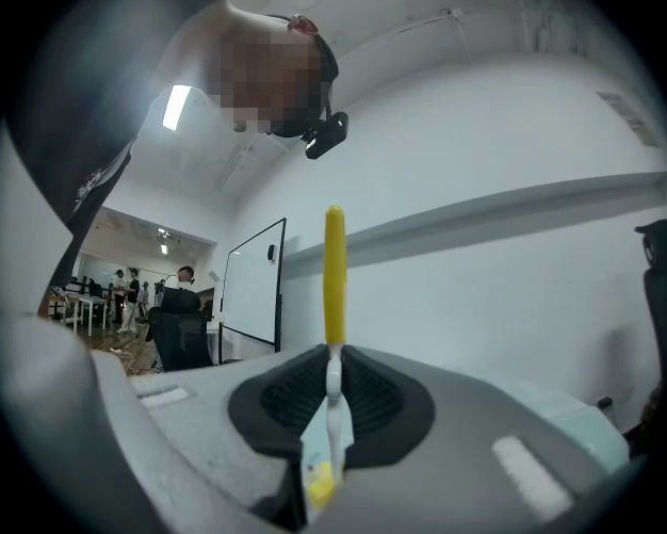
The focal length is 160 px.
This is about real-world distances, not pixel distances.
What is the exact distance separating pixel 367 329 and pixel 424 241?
69.0 centimetres

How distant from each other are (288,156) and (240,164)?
39.44 inches

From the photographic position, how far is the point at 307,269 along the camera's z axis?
4.992 ft

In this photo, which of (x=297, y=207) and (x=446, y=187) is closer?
(x=446, y=187)

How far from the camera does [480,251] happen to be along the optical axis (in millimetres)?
712

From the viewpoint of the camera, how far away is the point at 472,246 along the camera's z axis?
74.3 centimetres

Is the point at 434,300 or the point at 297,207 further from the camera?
the point at 297,207

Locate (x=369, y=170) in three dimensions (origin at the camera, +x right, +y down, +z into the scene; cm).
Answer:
(26.9, -73.9, 110.5)

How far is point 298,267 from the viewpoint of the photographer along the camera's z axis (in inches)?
63.31

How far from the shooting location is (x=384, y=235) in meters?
1.093

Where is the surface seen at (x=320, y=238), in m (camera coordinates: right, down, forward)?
(-0.105, -0.226, 1.256)

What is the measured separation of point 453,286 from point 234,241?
313.1 centimetres

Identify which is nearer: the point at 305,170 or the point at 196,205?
the point at 305,170

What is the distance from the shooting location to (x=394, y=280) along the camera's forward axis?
1002 mm

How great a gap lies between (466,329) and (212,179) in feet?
14.521

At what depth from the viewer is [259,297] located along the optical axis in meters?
1.312

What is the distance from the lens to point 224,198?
9.808ft

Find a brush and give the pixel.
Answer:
(334, 420)
